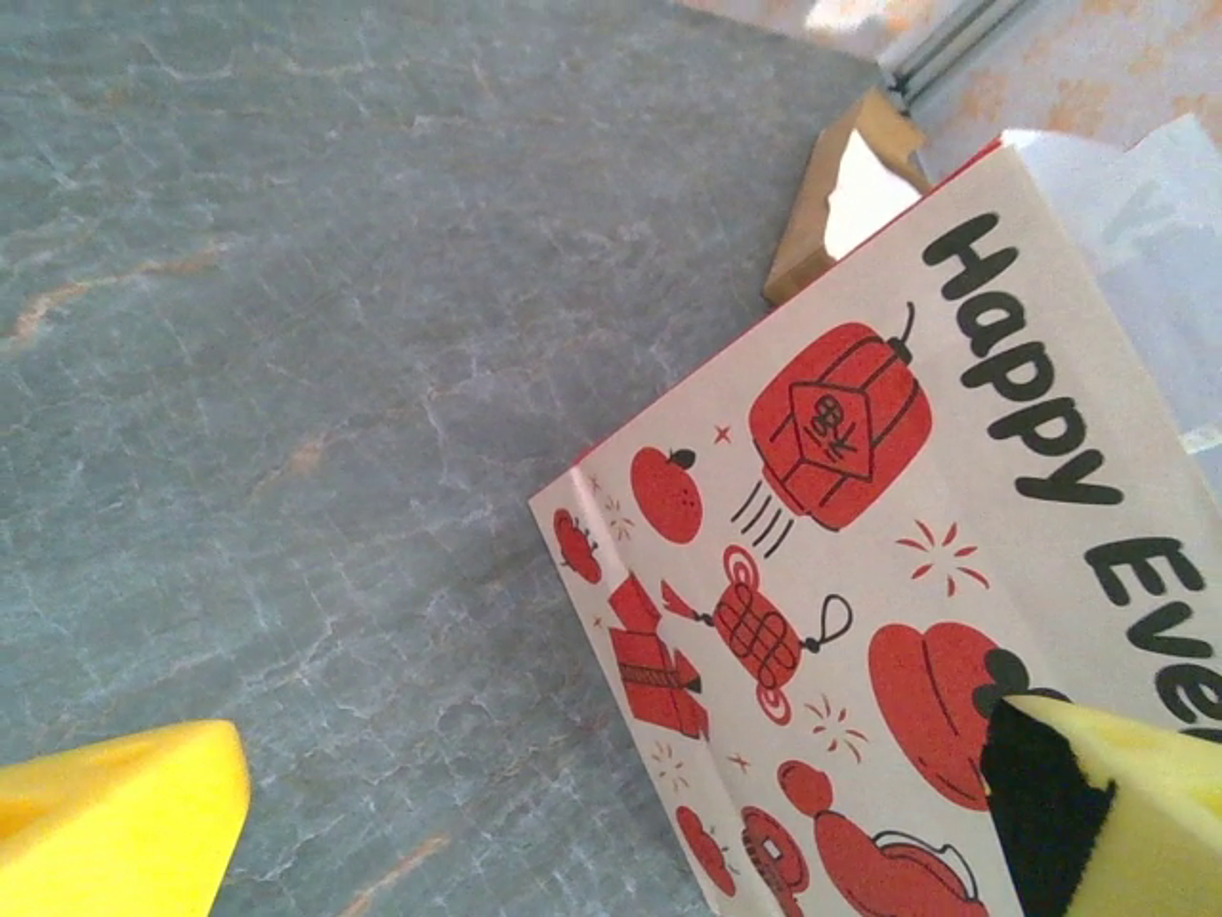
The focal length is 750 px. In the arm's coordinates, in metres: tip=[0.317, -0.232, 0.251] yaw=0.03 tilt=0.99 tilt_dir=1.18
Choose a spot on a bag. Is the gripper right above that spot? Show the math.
Bag: at (923, 505)
Going straight down, the gripper lands at: (293, 776)
Gap right in the picture ~ 0.106 m
Gap up in the picture ~ 0.058 m
Picture right, in the arm's axes = (cos(yaw), sin(yaw)) = (cos(0.03), sin(0.03)) = (1.000, 0.030)
Picture up, in the arm's axes = (-sin(yaw), cos(yaw)) = (-0.030, 1.000)
Move = gap right * picture right + gap up * picture up = 0.106 * (1.000, 0.030) + 0.058 * (-0.030, 1.000) = (0.104, 0.061) m
Target = tip + move = (0.317, -0.232) + (0.104, 0.061) = (0.421, -0.171) m
Length of the move = sqrt(0.104**2 + 0.061**2) = 0.121 m
Lined up (within 0.02 m)? 0.121 >= 0.02, so no
